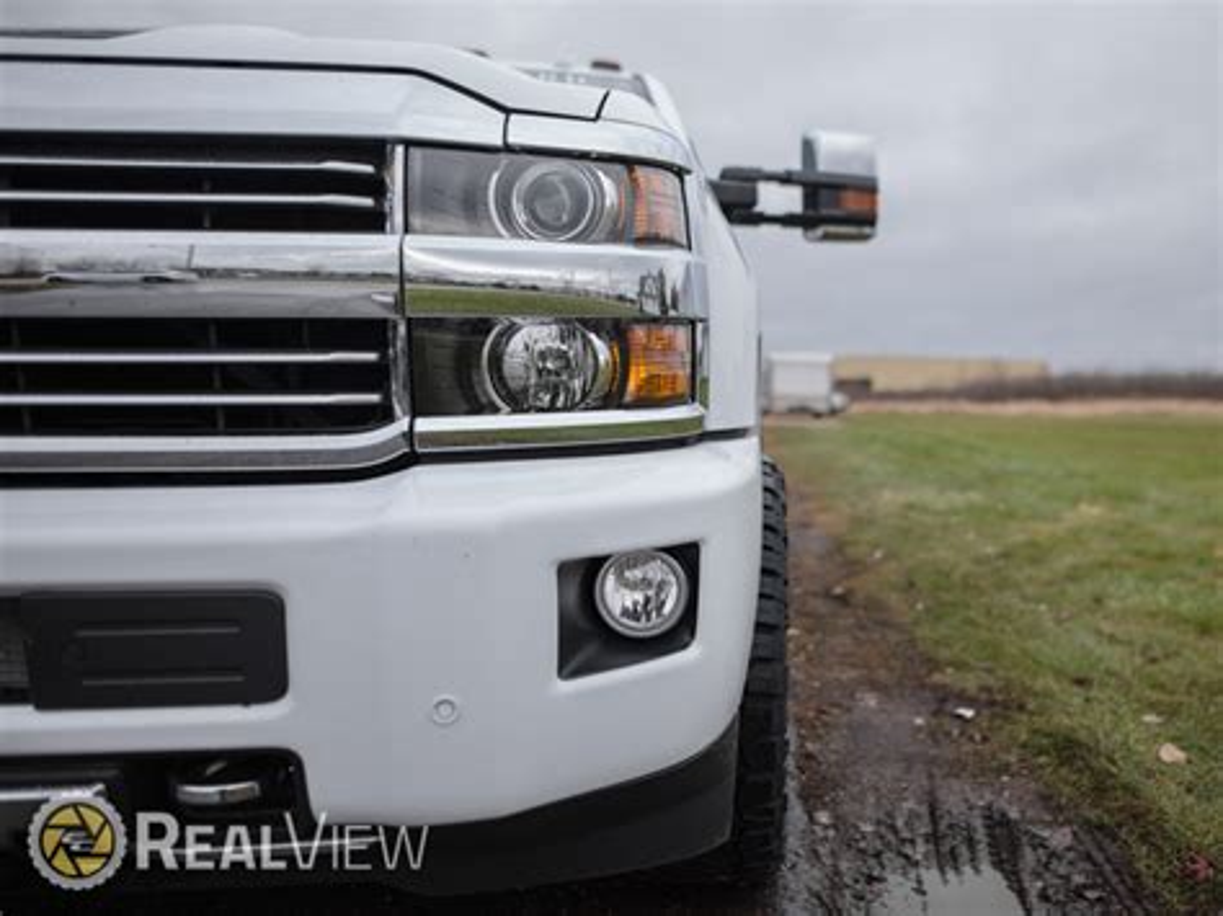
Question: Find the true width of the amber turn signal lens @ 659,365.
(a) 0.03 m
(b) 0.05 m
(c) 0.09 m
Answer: c

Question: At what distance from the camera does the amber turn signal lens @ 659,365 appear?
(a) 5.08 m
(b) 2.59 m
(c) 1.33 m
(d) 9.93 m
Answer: c

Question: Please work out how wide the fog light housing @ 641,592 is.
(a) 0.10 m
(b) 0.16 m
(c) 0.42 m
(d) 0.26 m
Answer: a

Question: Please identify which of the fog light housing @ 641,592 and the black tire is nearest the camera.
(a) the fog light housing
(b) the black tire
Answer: a

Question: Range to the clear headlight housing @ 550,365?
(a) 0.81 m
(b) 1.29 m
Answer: b

